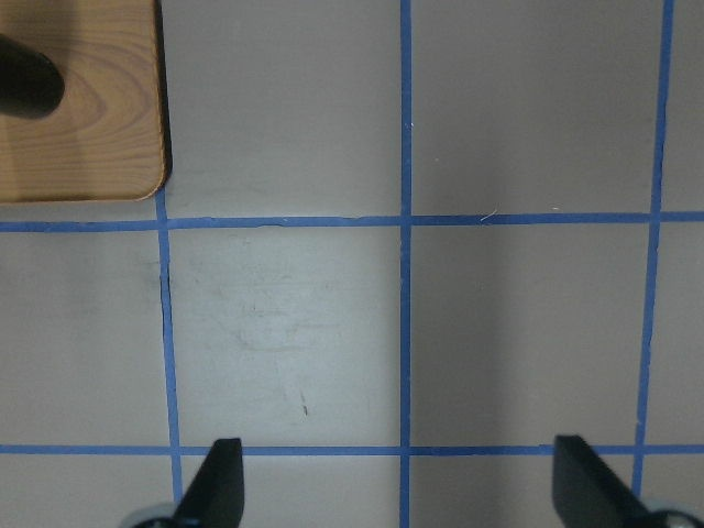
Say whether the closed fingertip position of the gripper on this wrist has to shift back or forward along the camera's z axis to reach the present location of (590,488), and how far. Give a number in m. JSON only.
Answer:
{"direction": "back", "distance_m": 0.038}

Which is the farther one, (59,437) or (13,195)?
(59,437)

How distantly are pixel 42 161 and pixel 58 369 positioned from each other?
212 mm

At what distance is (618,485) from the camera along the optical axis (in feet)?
0.383

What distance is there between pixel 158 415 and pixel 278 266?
20.3cm

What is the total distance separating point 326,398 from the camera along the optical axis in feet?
1.715

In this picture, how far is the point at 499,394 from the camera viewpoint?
51.7 cm

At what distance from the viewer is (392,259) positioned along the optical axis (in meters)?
0.503

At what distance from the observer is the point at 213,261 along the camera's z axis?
1.666 ft

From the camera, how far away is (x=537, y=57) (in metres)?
0.475

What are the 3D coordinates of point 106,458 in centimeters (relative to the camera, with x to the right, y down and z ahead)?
(-26.5, 20.7, 53.7)

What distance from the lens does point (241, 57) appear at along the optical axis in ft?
1.582

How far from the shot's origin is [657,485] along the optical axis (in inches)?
20.70

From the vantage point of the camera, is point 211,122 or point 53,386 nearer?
point 211,122

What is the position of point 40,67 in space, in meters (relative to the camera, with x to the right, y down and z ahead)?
(-0.284, -0.175, 0.454)

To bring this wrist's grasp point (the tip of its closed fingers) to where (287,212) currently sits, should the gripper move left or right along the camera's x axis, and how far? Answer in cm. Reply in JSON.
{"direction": "left", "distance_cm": 8.0}

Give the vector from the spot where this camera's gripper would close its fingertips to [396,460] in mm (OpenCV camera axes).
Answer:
(29, 147, 369)

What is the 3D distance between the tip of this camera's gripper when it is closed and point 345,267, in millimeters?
350

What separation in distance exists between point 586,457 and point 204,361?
44.9cm

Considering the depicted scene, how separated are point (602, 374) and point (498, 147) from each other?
0.250 metres

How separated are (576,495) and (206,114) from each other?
45.9 cm

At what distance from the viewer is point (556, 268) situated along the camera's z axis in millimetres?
500

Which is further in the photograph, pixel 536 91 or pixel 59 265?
pixel 59 265

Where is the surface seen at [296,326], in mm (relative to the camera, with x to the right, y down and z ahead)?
(-61, 64, 514)

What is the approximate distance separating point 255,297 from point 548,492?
14.36 inches
